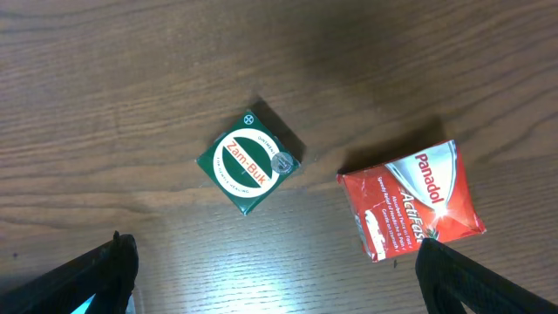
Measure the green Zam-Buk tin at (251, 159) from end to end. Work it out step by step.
True size ≈ 6.1 cm
Edges: (221, 187), (275, 137)
Apparent size = √((275 - 221)² + (187 - 137)²) = 74 px
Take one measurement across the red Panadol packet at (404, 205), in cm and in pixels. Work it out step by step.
True size ≈ 8.4 cm
Edges: (355, 221), (466, 186)
Apparent size = √((466 - 355)² + (221 - 186)²) = 116 px
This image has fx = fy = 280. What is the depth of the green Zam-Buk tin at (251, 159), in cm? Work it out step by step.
Distance from the camera = focal length × true size / apparent size = 280 × 6.1 / 74 = 23.1 cm
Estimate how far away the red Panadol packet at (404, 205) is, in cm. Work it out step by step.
Distance from the camera = focal length × true size / apparent size = 280 × 8.4 / 116 = 20.3 cm
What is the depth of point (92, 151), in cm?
27.7
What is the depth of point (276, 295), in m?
0.25
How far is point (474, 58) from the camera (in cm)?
23.5
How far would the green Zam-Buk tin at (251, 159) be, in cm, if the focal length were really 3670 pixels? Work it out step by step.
Distance from the camera = focal length × true size / apparent size = 3670 × 6.1 / 74 = 302.5 cm
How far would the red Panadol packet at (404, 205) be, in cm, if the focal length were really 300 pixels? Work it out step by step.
Distance from the camera = focal length × true size / apparent size = 300 × 8.4 / 116 = 21.7 cm
